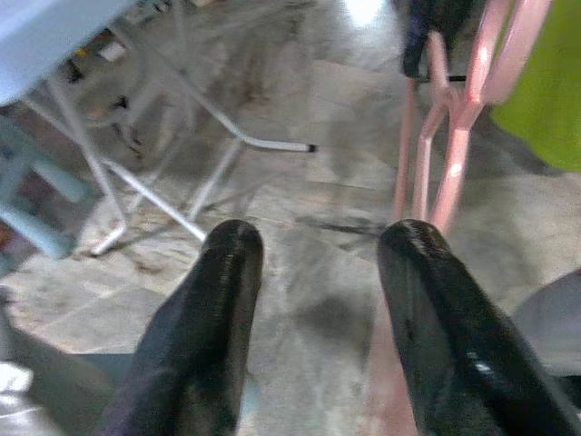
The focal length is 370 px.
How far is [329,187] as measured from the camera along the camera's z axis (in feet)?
3.390

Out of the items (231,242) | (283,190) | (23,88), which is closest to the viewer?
(231,242)

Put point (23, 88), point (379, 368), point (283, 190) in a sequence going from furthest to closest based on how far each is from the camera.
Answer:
point (283, 190) > point (379, 368) > point (23, 88)

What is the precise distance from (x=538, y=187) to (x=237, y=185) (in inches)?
31.66

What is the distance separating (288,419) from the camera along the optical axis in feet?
2.408

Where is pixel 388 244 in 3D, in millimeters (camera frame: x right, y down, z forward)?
(24, 7, 94)

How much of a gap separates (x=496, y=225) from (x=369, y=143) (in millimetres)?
417

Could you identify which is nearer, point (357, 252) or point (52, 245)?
point (357, 252)

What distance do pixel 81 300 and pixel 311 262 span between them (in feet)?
2.179

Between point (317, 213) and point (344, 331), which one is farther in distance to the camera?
point (317, 213)

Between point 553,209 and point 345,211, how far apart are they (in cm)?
48.4

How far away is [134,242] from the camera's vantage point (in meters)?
1.102

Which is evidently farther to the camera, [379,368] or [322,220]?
[322,220]

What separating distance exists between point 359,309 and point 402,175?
1.264 ft

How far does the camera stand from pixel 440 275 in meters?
0.072

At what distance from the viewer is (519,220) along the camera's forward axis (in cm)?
85.6

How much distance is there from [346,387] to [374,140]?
0.685 metres

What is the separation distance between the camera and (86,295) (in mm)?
1037

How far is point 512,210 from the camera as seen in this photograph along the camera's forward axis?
87.4 centimetres

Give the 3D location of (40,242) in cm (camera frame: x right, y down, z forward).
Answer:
(-76.3, 7.7, 111.3)

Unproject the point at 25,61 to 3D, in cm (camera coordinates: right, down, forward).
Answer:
(-23.1, -13.5, 32.0)

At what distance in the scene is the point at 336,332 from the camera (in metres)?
0.809

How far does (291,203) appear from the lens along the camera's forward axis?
103.4 centimetres
